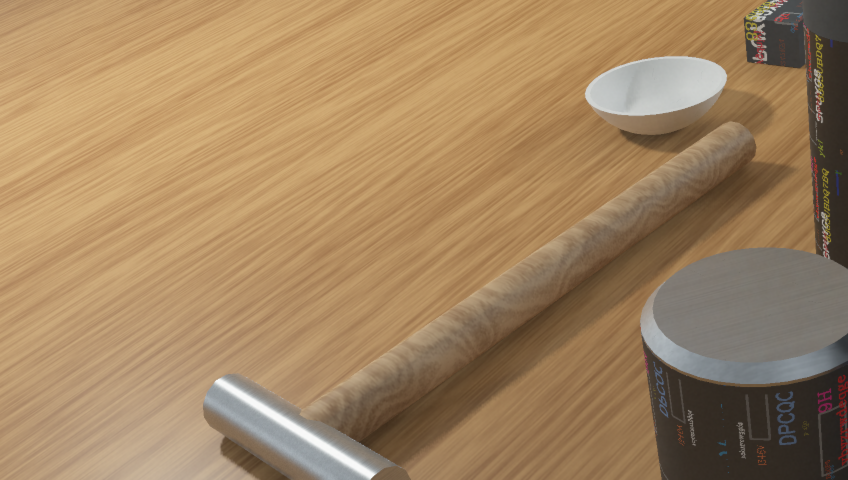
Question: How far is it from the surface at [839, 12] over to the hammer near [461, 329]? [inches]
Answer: 8.1 inches

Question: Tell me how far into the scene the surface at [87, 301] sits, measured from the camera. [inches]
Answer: 27.1 inches

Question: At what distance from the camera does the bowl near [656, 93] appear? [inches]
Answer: 30.0 inches

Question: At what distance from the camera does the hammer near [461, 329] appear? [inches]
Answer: 21.6 inches

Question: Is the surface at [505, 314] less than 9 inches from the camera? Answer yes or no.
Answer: no

